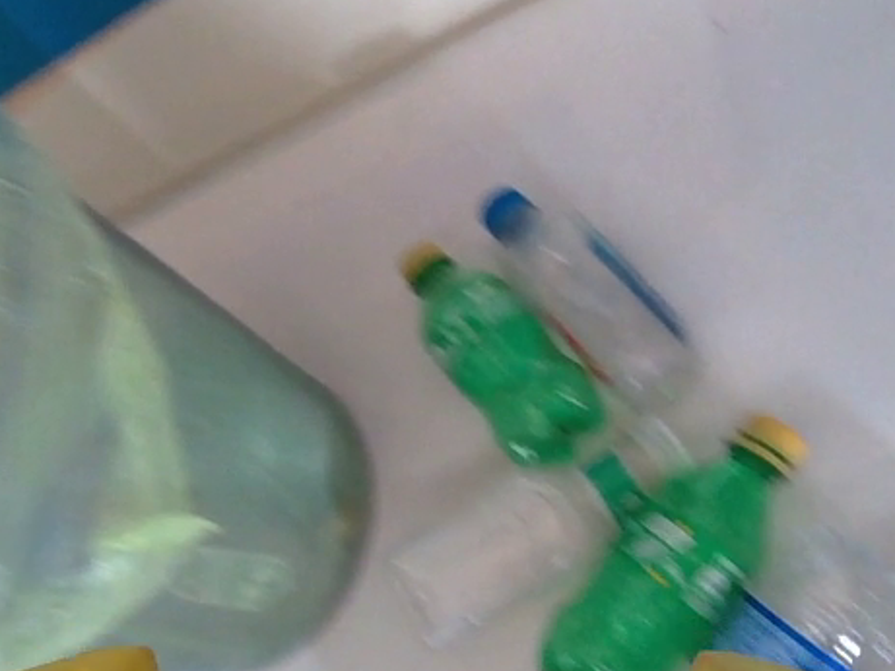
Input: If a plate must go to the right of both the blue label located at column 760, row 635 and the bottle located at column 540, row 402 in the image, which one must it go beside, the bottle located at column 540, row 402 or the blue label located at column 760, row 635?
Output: the blue label
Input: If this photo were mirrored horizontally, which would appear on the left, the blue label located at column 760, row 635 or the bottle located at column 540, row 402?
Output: the blue label
